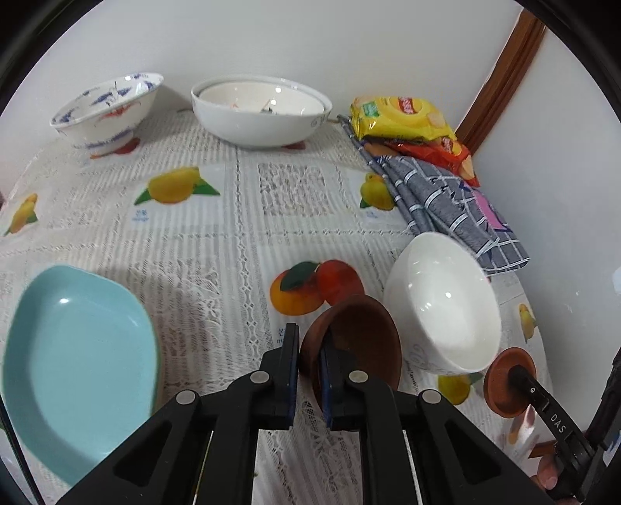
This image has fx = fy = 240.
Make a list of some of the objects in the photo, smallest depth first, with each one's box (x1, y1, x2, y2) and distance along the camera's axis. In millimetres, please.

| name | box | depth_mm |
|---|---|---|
| white bowl | [383, 233, 501, 375] | 209 |
| blue patterned cloth | [339, 116, 529, 275] | 243 |
| white bowl | [191, 75, 332, 148] | 305 |
| yellow chip bag | [350, 97, 456, 141] | 314 |
| red chip bag | [385, 137, 480, 187] | 350 |

